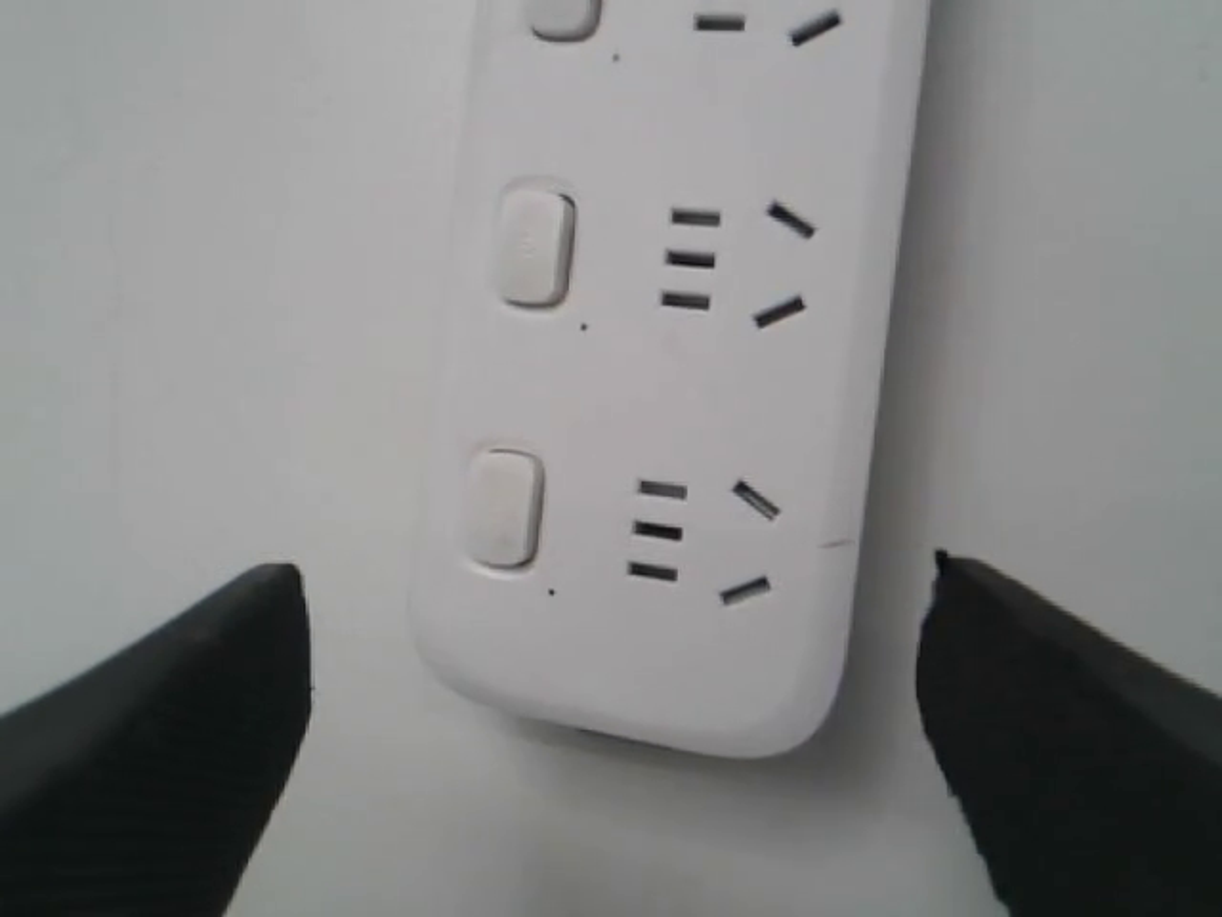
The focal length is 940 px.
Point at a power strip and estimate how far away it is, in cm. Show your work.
Position in the image: (684, 170)
Opposite edges: (445, 331), (879, 385)
Span in pixels = √((879 - 445)² + (385 - 331)²) = 437 px
True span ≈ 6.6 cm
Distance from the camera = focal length · true span / span in pixels = 940 · 6.6 / 437 = 14.2 cm
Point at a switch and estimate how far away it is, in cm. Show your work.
Position in the image: (506, 478)
Opposite edges: (500, 568), (508, 452)
Span in pixels = √((508 - 500)² + (568 - 452)²) = 116 px
True span ≈ 1.8 cm
Distance from the camera = focal length · true span / span in pixels = 940 · 1.8 / 116 = 14.6 cm
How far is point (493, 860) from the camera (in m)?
0.177
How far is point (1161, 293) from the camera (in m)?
0.151
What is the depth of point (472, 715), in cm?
17.8
